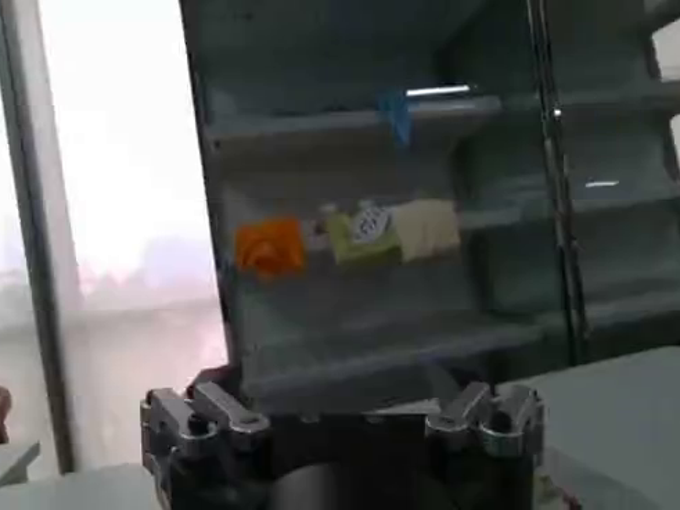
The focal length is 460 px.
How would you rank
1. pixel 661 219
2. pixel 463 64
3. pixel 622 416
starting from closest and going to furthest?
pixel 622 416 → pixel 463 64 → pixel 661 219

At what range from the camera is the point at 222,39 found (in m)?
1.472

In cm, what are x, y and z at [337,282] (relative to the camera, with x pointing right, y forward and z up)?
(-1.3, 165.3, -9.8)

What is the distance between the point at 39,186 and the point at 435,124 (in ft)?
4.784

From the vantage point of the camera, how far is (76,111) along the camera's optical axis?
1.683 meters

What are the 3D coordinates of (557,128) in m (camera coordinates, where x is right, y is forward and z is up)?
(0.598, 1.307, 0.350)

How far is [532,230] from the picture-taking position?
142.2 cm

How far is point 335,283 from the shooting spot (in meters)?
1.652

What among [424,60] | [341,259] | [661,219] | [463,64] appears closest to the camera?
[341,259]

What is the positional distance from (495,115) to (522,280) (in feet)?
1.735

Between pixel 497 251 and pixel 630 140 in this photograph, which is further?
pixel 630 140

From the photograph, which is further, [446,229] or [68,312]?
[68,312]

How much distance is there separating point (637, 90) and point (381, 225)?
0.972 meters

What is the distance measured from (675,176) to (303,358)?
68.39 inches

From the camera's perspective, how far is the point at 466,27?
156.5 cm

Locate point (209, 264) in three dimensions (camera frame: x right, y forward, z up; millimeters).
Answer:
(-512, 1761, -35)

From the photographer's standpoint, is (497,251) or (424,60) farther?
(424,60)

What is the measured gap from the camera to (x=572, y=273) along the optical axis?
4.337 ft

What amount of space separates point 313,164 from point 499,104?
63.5cm

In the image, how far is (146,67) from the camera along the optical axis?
5.692ft

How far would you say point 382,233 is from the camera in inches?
50.90

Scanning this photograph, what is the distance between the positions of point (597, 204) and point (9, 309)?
2.087 m

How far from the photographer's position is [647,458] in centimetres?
52.1
